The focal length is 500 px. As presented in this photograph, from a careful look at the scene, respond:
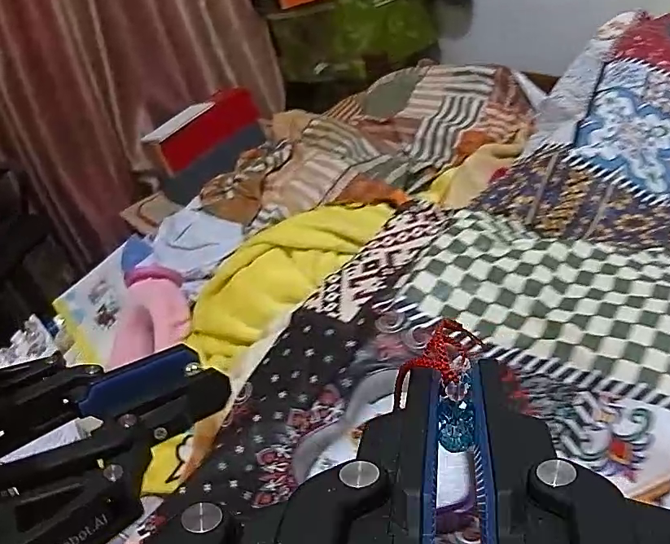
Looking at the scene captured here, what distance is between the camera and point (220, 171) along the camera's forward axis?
3.903 feet

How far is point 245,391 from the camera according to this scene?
1.299 feet

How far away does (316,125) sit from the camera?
995mm

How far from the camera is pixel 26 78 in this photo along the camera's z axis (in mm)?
1312

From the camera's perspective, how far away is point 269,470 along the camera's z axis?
331 mm

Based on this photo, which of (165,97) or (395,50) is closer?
(395,50)

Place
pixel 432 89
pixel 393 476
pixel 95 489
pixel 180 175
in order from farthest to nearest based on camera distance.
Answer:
pixel 180 175 → pixel 432 89 → pixel 95 489 → pixel 393 476

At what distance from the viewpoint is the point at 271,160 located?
0.940 m

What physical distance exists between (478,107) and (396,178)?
286 mm

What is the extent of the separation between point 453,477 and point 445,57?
71.48 inches

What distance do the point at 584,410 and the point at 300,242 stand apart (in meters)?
0.348

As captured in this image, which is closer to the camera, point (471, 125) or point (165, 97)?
point (471, 125)

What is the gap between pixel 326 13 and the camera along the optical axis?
1418mm

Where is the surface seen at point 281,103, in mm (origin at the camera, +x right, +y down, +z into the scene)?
(-216, -617, 1794)

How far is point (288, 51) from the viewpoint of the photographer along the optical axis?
1670 millimetres

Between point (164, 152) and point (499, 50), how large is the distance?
46.72 inches

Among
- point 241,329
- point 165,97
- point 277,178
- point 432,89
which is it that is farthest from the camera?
point 165,97

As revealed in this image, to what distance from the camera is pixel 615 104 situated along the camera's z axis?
50.7 centimetres

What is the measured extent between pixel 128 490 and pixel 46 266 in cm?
172.1

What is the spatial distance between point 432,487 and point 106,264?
988 mm

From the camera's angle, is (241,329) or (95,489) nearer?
(95,489)

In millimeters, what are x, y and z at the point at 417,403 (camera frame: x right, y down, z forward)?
(16, 27, 99)

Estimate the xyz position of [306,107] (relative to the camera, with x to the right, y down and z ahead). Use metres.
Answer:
(-0.124, -0.618, 1.843)
